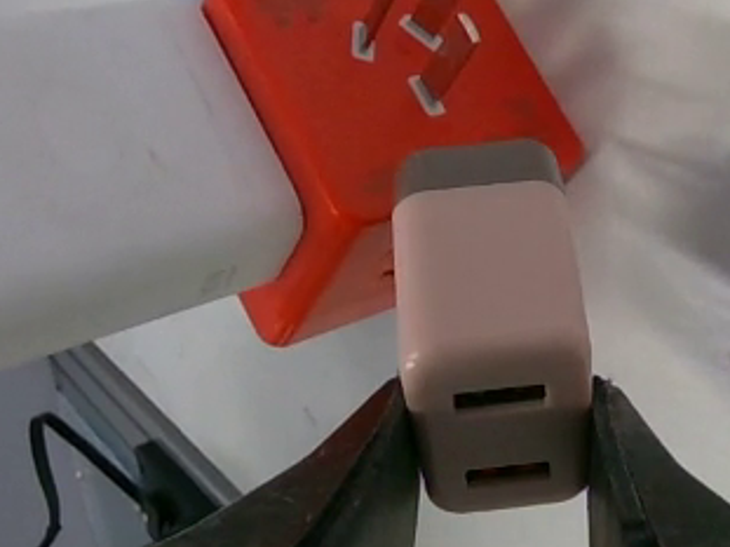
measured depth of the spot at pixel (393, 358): 28.6 centimeters
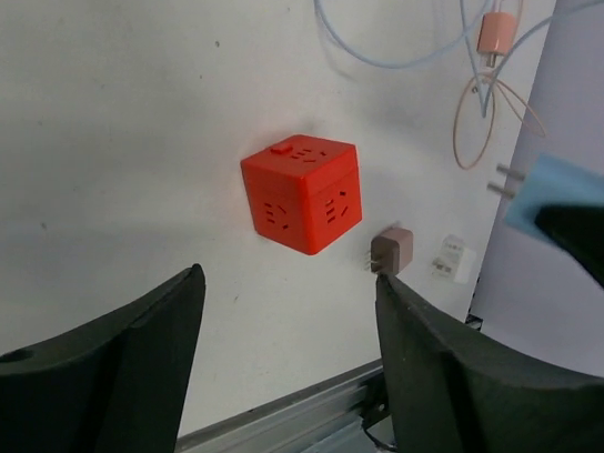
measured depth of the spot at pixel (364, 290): 47.1 centimeters
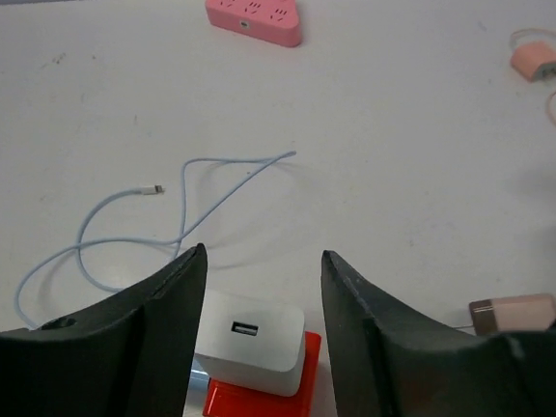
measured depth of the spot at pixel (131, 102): 46.1 centimeters
